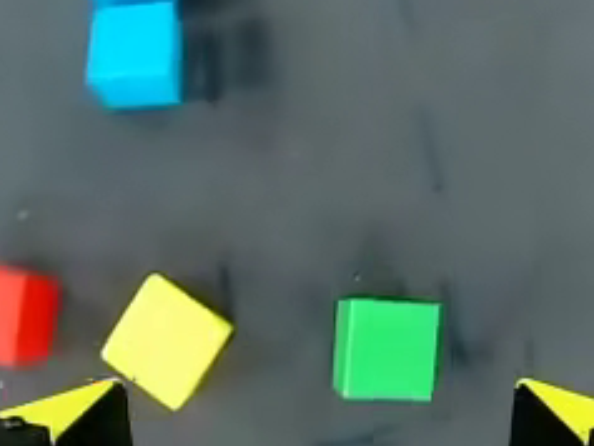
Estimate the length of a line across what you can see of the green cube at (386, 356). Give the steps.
Real size ≈ 3.3 cm
Endpoints: (383, 403), (390, 300)
Size in the image = √((390 - 383)² + (403 - 300)²) = 103 px
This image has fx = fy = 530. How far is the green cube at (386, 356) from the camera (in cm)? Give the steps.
Distance = focal length · real size / size in the image = 530 · 3.3 / 103 = 17.0 cm
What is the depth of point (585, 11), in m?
0.24
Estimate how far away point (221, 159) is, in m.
0.20
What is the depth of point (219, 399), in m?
0.18
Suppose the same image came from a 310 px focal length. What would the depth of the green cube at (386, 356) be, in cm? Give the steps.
Distance = focal length · real size / size in the image = 310 · 3.3 / 103 = 9.9 cm
